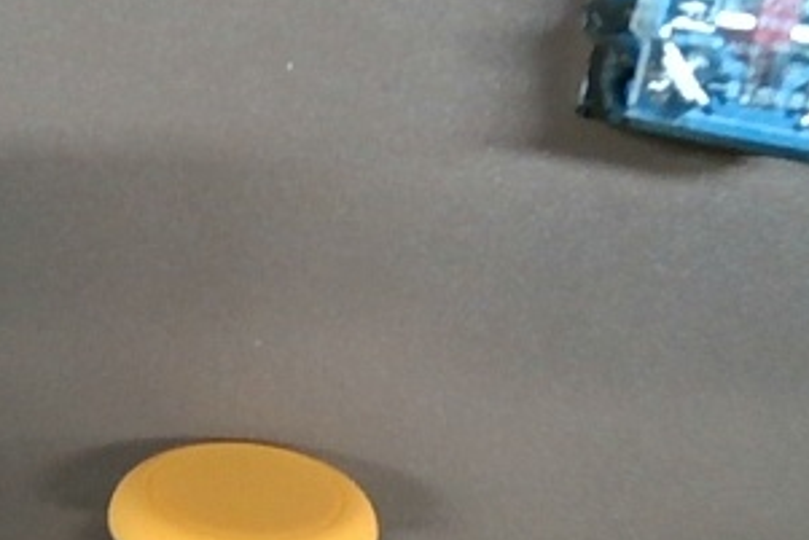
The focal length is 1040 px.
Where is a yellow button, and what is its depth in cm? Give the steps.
Pixel: (248, 527)
Opposite edges: (111, 529), (377, 529)
Size in the image = 377 - 111 = 266 px
Actual size ≈ 3.8 cm
Distance from the camera = focal length * actual size / size in the image = 1040 * 3.8 / 266 = 14.9 cm
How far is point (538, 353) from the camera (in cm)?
16.6
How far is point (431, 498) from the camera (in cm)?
17.0
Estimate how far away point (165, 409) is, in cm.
16.9
